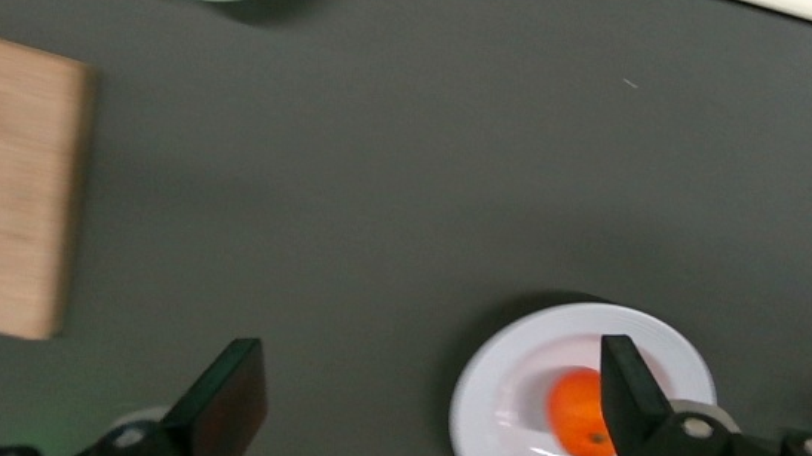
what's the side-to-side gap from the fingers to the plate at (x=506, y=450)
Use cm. Right by 4.1 centimetres.
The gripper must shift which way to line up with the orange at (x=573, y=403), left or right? Right.
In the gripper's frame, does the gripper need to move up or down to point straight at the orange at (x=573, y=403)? Down.
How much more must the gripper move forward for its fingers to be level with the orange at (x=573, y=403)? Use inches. ~11.4 inches.
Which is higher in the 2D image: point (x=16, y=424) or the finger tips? The finger tips.
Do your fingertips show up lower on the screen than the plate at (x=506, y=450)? No.
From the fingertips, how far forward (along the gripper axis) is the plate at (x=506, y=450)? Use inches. ~12.4 inches.
